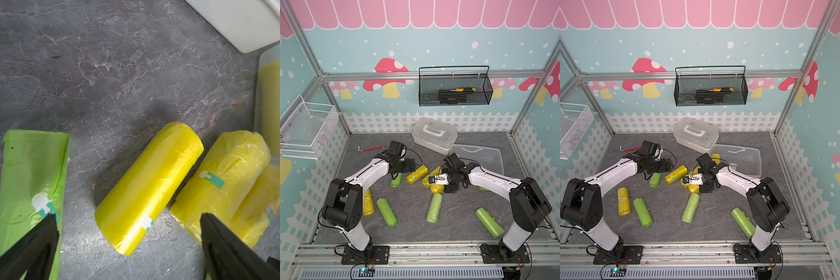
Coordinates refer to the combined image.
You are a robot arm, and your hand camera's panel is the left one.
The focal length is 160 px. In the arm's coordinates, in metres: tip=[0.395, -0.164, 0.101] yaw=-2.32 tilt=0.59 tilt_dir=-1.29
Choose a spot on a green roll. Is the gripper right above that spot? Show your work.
Green roll: at (32, 174)
Spot straight below the gripper: (101, 185)
Offset right in the image ≈ -0.061 m
Offset up in the image ≈ 0.024 m
Image right, in the arm's axes = (cos(yaw), sin(yaw)) = (cos(-2.32), sin(-2.32)) = (-0.681, -0.732)
Image up, in the arm's axes = (-sin(yaw), cos(yaw)) = (0.732, -0.681)
Move = offset right * image right + offset up * image up = -0.061 * (-0.681, -0.732) + 0.024 * (0.732, -0.681) = (0.059, 0.028) m
Goal = tip + move = (0.395, -0.164) + (0.059, 0.028) = (0.454, -0.136) m
Distance to move = sqrt(0.059^2 + 0.028^2) = 0.065 m
Lined up (within 0.02 m)? 0.065 >= 0.02, so no
